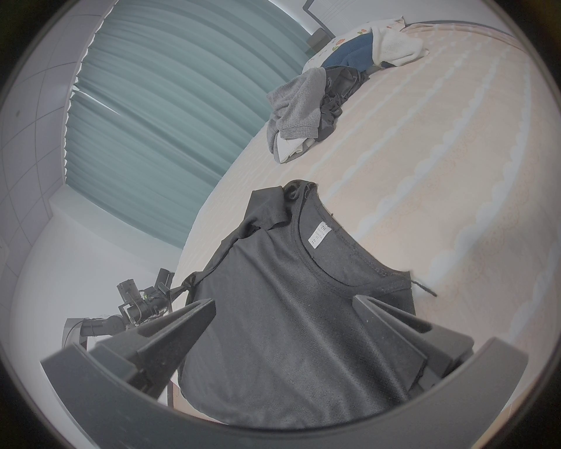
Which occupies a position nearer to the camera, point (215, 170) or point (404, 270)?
point (404, 270)

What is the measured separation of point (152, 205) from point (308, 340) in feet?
8.056

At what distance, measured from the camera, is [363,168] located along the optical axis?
0.174 meters

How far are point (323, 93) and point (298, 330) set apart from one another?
17.44 inches

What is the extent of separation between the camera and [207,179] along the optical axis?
162.5cm

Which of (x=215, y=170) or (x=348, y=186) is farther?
(x=215, y=170)

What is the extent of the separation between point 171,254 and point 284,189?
2.767m

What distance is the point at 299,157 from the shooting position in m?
0.320

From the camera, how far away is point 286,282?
0.178 m

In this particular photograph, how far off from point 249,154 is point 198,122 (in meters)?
0.916

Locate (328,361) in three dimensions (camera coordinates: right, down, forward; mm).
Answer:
(41, 115, 97)

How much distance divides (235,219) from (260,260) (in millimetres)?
236

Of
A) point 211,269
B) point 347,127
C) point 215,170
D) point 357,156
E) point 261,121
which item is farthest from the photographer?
point 215,170

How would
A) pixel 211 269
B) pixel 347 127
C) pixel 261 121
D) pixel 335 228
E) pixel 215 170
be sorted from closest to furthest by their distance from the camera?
pixel 335 228 → pixel 347 127 → pixel 211 269 → pixel 261 121 → pixel 215 170

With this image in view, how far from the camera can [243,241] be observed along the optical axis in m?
0.317

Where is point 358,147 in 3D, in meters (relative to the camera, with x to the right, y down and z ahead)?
(0.118, -0.117, 0.197)

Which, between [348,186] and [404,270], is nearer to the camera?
[404,270]

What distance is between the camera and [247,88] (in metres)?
1.048

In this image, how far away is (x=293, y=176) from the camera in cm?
29.7

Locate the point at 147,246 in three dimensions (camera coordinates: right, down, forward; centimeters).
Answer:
(-213.7, 35.1, 195.0)

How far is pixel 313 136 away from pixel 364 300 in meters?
0.289

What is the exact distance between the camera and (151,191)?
1584 millimetres

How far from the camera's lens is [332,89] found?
27.4cm
